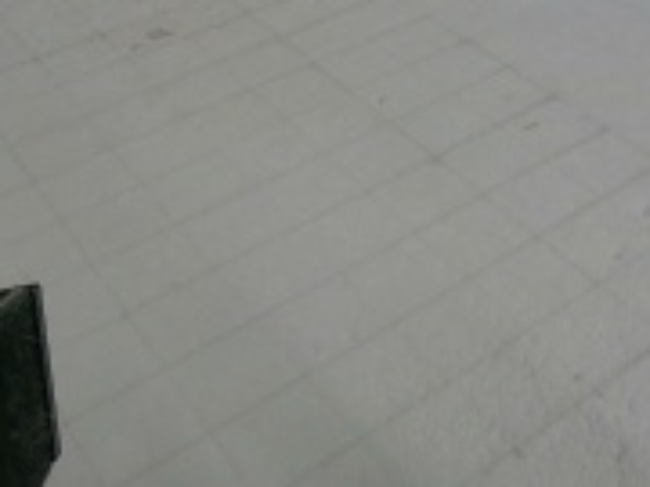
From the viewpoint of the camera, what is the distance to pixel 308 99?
243 millimetres

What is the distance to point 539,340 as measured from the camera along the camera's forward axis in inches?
7.09

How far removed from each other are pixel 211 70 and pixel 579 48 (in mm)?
119

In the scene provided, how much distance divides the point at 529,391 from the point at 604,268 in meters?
0.044

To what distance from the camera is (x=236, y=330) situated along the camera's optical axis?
0.182 m

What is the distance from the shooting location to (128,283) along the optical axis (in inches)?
7.56

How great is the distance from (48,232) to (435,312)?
0.335 ft

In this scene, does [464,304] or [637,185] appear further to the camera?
[637,185]

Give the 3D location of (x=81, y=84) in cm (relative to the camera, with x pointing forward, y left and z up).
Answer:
(25.1, 7.8, 5.1)

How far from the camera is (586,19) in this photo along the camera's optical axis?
0.271m

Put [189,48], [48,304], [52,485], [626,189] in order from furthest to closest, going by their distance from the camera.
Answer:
[189,48] > [626,189] > [48,304] > [52,485]

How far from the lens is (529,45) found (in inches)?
10.26

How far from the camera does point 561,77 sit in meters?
0.248

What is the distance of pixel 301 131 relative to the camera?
233 millimetres

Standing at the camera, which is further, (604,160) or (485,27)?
(485,27)

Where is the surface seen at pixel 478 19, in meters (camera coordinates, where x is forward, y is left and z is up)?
(0.271, -0.051, 0.075)

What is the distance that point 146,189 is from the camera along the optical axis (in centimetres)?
21.6

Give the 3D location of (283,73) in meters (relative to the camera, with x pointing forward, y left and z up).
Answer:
(0.253, 0.013, 0.054)

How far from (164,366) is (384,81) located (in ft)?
0.396

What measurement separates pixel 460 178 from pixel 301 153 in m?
0.045

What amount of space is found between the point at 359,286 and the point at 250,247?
30 mm

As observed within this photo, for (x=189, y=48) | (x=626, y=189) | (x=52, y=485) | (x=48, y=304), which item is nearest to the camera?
(x=52, y=485)

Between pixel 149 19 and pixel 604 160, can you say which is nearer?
pixel 604 160
